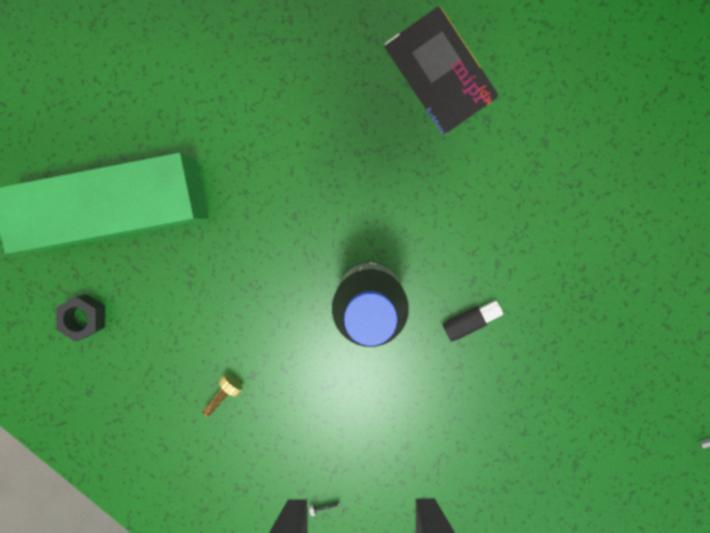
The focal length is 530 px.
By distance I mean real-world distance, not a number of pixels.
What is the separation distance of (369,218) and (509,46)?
17.5 cm

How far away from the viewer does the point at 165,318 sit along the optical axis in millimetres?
442

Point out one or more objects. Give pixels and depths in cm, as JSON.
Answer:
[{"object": "card", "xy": [440, 70], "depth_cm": 42.0}, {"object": "bolt", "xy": [226, 389], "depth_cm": 42.6}, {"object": "bottle", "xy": [369, 305], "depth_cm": 30.5}, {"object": "plug", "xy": [470, 321], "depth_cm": 42.3}, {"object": "block", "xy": [101, 203], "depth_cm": 39.6}, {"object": "nut", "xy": [70, 323], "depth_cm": 43.5}]

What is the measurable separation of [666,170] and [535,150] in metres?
0.11

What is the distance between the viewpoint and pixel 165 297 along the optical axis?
44.0cm

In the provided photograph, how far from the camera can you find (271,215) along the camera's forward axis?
433mm

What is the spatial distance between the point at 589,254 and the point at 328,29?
27.7cm

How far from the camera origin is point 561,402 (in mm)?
439

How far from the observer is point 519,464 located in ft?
1.46

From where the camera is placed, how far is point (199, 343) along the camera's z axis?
44.3 cm

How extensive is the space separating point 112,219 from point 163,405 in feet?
0.53

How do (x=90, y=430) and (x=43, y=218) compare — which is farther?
(x=90, y=430)

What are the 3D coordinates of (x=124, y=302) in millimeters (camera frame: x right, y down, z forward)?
(-192, 30, 441)

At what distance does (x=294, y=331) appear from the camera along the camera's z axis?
1.443ft

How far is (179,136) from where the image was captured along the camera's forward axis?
1.410ft

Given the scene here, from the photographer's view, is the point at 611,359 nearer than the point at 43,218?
No

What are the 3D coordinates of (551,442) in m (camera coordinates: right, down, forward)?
(0.165, 0.147, 0.442)
